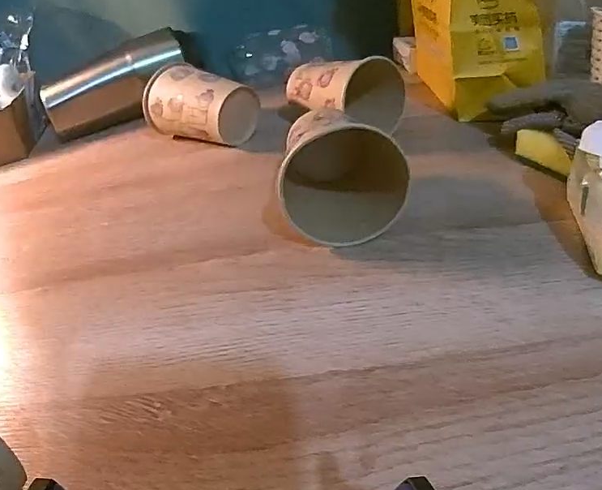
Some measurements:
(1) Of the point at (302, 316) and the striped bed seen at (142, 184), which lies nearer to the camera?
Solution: No striped bed in view
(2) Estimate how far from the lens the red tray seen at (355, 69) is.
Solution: Can't see any red tray
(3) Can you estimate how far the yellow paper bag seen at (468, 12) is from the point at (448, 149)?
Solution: 5.0 in
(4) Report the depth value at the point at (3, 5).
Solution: 18.9 in
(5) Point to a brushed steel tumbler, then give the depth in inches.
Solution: (112, 81), 18.5 in
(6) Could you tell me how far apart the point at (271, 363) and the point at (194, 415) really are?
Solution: 1.7 in
